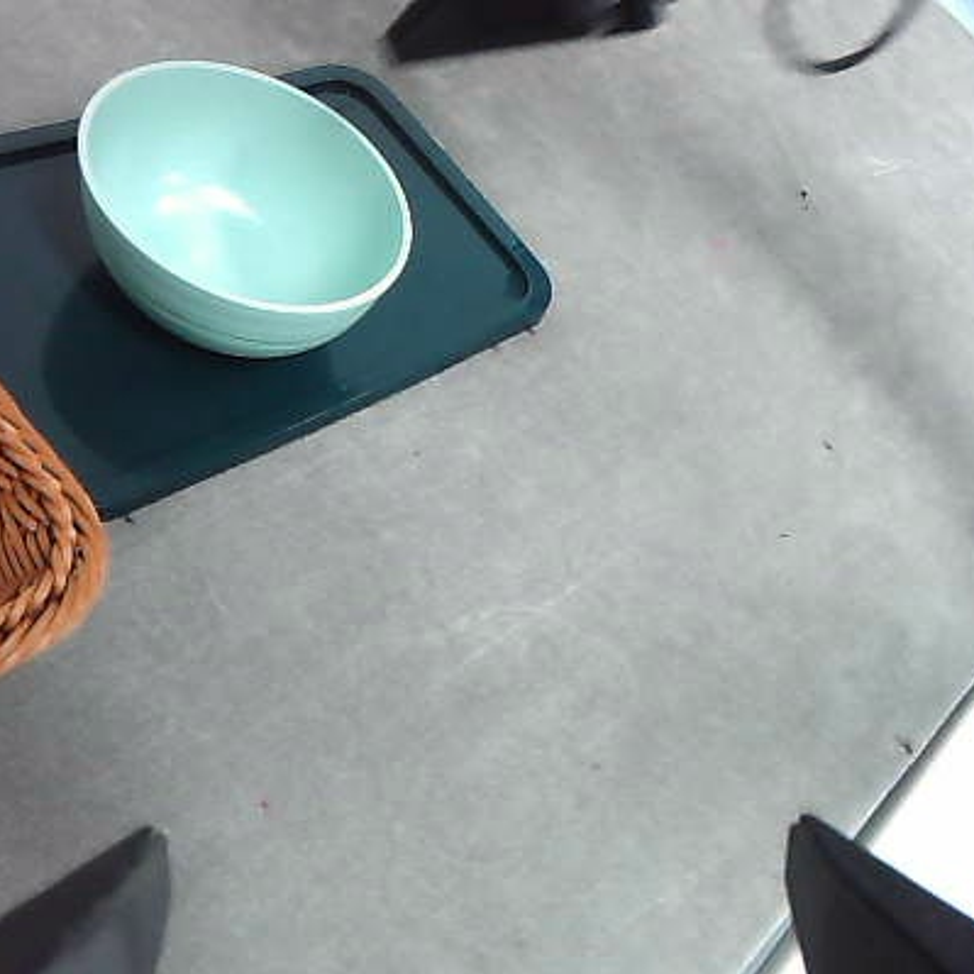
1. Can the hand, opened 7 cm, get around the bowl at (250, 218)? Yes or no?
No
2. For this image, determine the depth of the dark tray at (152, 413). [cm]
40.3
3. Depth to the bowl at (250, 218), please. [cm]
46.1
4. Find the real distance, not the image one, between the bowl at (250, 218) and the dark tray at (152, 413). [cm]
10.9
